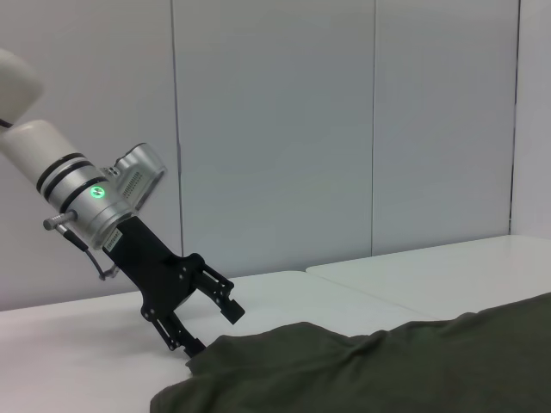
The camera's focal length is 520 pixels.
Question: Estimate depth: the spot at column 482, row 131. Measure in millimeters. Roughly is fine.
Answer: 1190 mm.

Question: Distance of the spot at column 506, row 27 from the lens? Measure in millimeters. Roughly is fine.
Answer: 1185 mm.

Question: Depth to the spot at column 381, row 76, please. Measure in millimeters. Roughly is fine.
Answer: 1033 mm.

Question: Give me the range from the camera to the spot at column 452, row 314. Measure in millimeters. Roughly is fine.
Answer: 690 mm.

Question: From the camera's point of view, which is nearer: the spot at column 517, row 15 or the spot at column 225, row 240?
Answer: The spot at column 225, row 240.

Question: Range to the spot at column 278, row 356? Measure in millimeters. Roughly is fine.
Answer: 535 mm.

Question: What's the length of the vector from the spot at column 381, row 76 to the spot at column 278, row 356? Measure in millimeters. Roughly is fine.
Answer: 678 mm.

